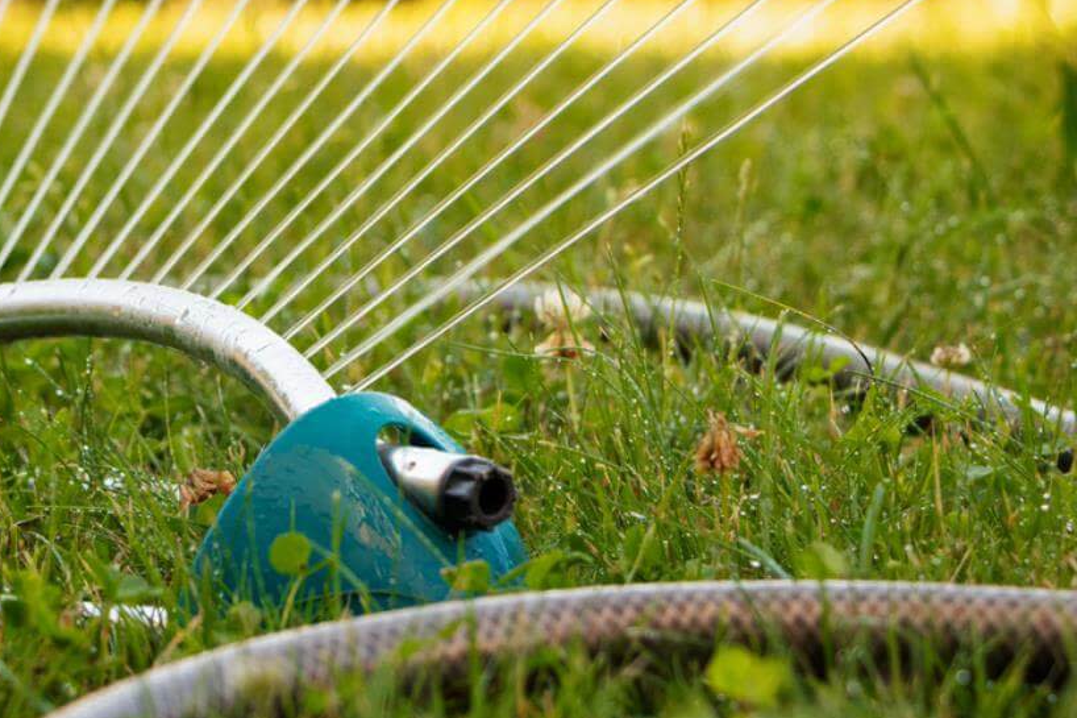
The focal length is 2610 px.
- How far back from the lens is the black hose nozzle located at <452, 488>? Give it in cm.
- 80.1 cm
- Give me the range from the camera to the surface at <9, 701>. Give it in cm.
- 79.8 cm
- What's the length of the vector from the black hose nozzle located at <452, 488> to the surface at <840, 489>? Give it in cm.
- 19.7 cm
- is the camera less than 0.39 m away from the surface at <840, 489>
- no
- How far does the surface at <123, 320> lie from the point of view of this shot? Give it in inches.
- 37.0 in
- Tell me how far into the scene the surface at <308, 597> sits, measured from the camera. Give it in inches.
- 32.0 in
